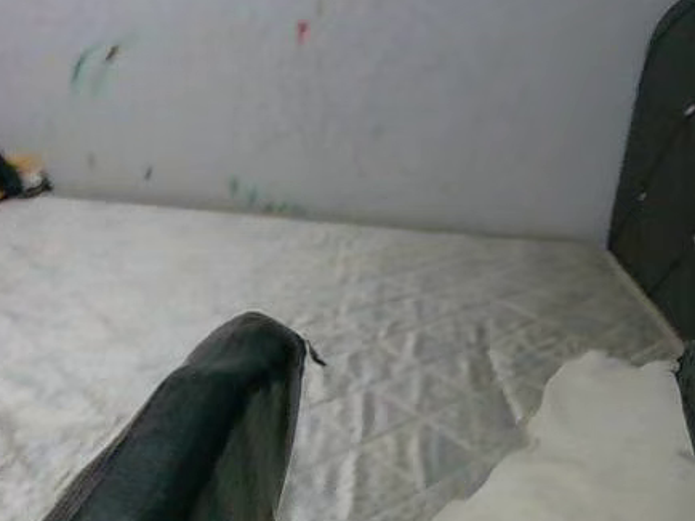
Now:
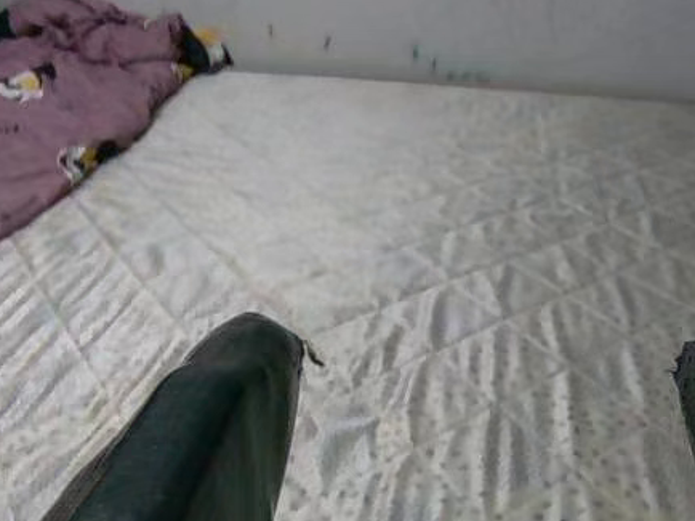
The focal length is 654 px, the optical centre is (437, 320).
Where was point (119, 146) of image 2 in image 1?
out of view
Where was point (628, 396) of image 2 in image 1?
[337, 503]
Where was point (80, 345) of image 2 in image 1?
out of view
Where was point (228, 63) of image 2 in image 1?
[46, 189]
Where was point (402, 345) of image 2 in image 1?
hidden
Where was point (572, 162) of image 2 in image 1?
[360, 287]
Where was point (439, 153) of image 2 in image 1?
[233, 276]
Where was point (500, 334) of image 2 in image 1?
hidden
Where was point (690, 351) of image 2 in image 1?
on the gripper
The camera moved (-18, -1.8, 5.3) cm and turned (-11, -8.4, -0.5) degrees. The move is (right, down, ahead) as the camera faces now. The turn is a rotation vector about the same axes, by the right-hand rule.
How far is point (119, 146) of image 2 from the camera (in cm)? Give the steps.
Same point in image 1: out of view, so can't triangulate
Estimated depth ≈ 101.3 cm
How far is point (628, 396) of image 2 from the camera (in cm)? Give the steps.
Same point in image 1: (337, 503)
Lens distortion: small
Corrected for the turn = (337, 503) rotated by (11, 8.4, 0.5) degrees = (435, 371)
Disparity in x = 435 - 628 = -193 px
Pixels from centre = 435 - 437 = -2 px
Depth = (focal length · move right - pixels from centre · move ahead) / disparity = (654 · (-18) - (-2) · 5.3) / (-193) = (-11772 - (-10.6)) / (-193) = -11761.4 / (-193) = 60.9 cm
